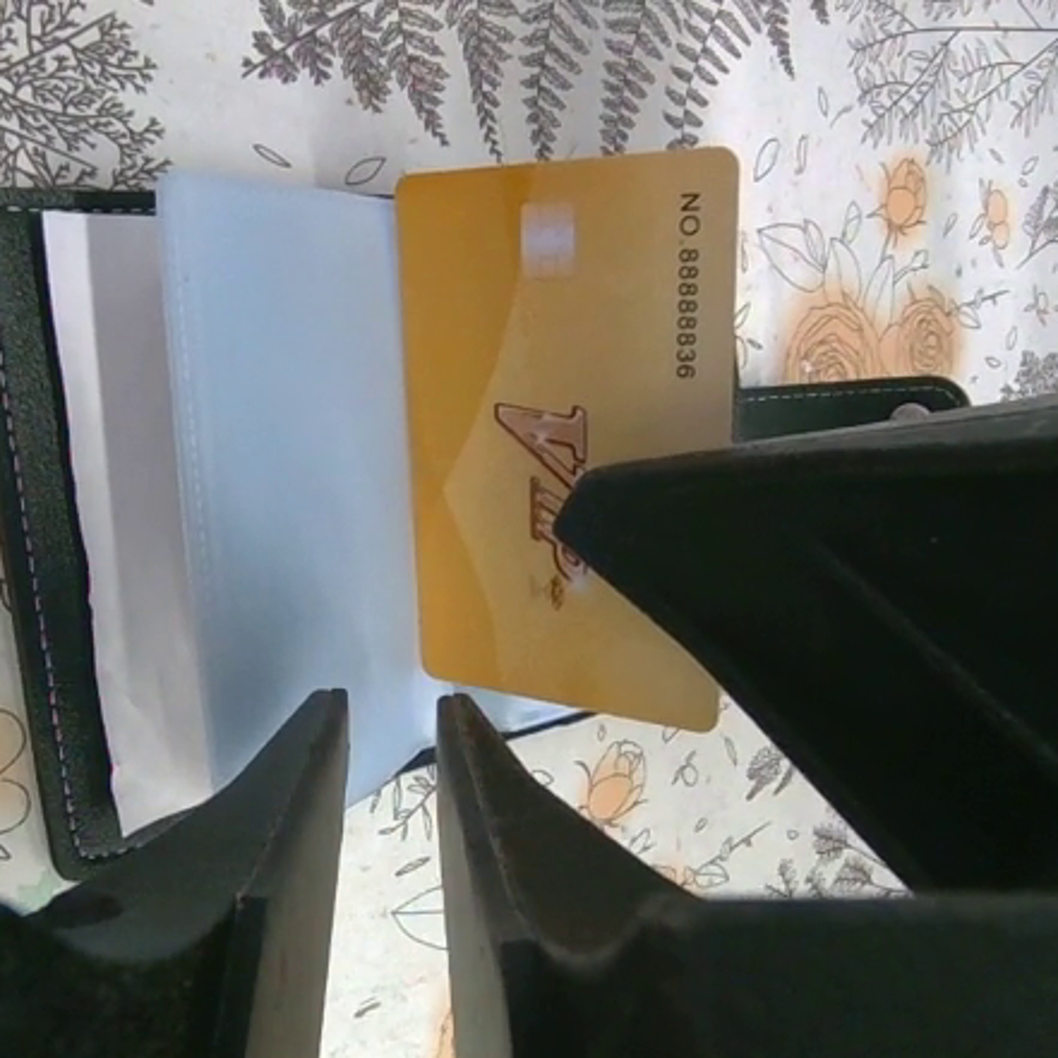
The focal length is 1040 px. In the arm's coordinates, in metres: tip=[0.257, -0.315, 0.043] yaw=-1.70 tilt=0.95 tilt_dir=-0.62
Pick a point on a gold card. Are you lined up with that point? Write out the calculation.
Gold card: at (562, 257)
Going straight down, the gripper lands at: (276, 674)
Error right in the image ~ 0.023 m
Error up in the image ~ 0.065 m
Image right, in the arm's axes = (cos(yaw), sin(yaw)) = (cos(-1.70), sin(-1.70)) = (-0.129, -0.992)
Image up, in the arm's axes = (-sin(yaw), cos(yaw)) = (0.992, -0.129)
Move = error right * image right + error up * image up = 0.023 * (-0.129, -0.992) + 0.065 * (0.992, -0.129) = (0.062, -0.031) m
Target = tip + move = (0.257, -0.315) + (0.062, -0.031) = (0.319, -0.346) m
Length of the move = sqrt(0.062**2 + (-0.031)**2) = 0.069 m
Lined up (within 0.02 m)? 0.069 >= 0.02, so no
